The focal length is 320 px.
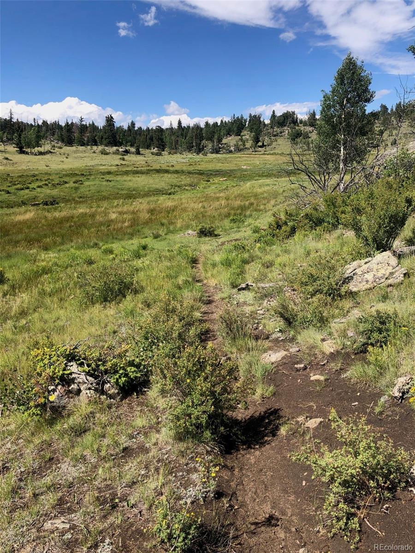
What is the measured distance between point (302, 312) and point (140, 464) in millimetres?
3835

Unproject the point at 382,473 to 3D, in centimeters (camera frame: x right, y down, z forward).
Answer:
(147, 165, 263)

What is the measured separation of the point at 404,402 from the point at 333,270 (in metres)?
3.53

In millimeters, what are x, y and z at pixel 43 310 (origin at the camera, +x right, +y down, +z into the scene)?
(-4552, 938, 8727)

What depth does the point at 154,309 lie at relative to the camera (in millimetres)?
6277

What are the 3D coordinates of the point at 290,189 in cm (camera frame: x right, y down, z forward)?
(726, -762, 2748)

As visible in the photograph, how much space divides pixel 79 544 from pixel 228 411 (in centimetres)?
201

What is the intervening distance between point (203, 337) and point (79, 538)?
158 inches

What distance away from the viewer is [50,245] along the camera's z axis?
16.2 metres

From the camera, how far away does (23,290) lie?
33.6 feet

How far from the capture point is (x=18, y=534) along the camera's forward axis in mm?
2867

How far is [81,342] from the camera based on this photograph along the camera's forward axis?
643 centimetres

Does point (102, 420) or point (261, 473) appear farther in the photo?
point (102, 420)

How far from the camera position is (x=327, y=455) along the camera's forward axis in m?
2.84

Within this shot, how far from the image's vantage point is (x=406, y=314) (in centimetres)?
480

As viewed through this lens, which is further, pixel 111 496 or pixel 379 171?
pixel 379 171

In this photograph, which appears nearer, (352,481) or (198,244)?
(352,481)

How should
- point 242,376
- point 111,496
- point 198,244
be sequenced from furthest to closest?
point 198,244
point 242,376
point 111,496

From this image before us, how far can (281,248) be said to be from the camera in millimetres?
11352

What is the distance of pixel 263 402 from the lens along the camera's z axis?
441cm

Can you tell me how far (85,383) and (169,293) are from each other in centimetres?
416

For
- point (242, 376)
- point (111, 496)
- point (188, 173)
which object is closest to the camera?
point (111, 496)

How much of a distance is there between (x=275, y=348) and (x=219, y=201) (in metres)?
22.0
